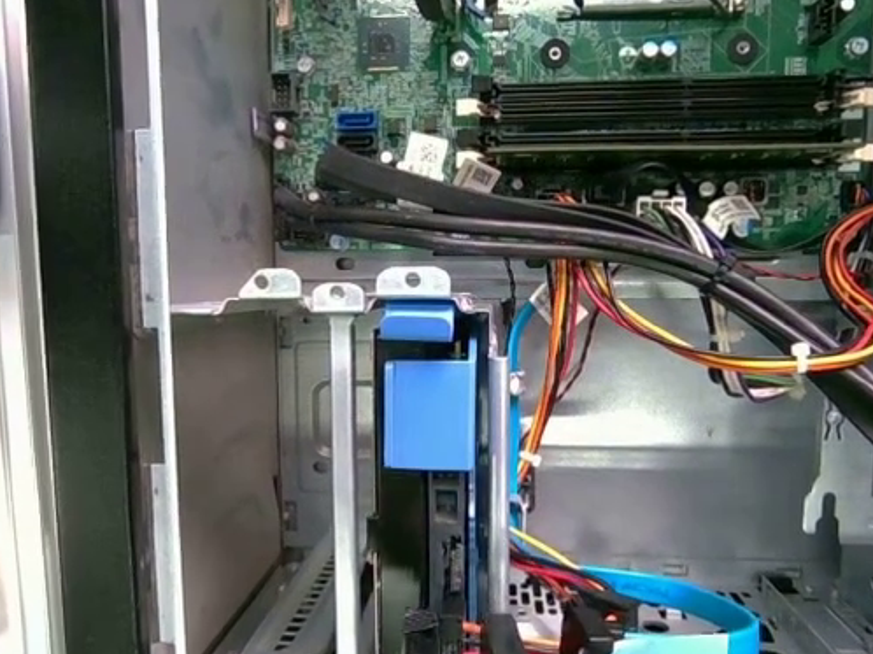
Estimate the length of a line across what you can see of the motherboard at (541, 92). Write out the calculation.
True span ~ 23.3 cm
Endpoints: (274, 92), (872, 92)
Span in the image = 872 - 274 = 598 px
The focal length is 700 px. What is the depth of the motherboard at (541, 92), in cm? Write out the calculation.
Distance from the camera = focal length * true span / span in the image = 700 * 23.3 / 598 = 27.3 cm
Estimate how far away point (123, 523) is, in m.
0.157
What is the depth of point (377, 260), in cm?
31.0
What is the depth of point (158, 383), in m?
0.162
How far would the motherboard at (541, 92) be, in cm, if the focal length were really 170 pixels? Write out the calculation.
Distance from the camera = focal length * true span / span in the image = 170 * 23.3 / 598 = 6.6 cm
